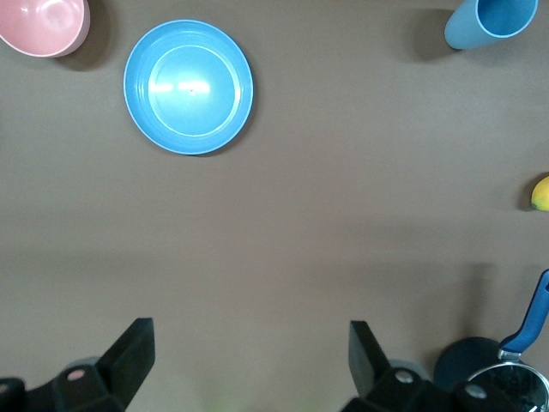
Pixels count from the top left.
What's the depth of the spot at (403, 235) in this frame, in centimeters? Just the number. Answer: 58.2
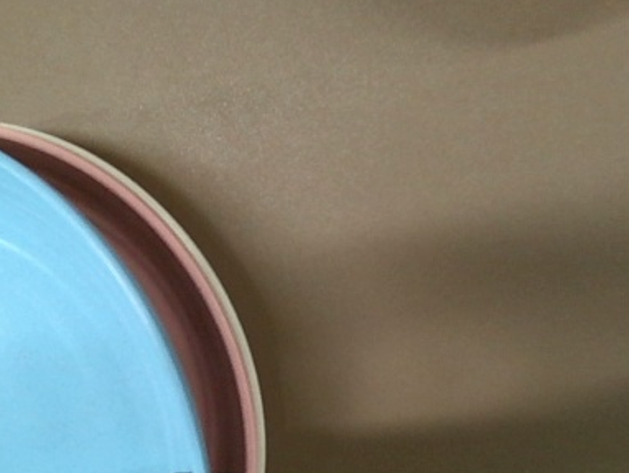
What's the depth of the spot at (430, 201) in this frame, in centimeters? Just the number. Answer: 20.0
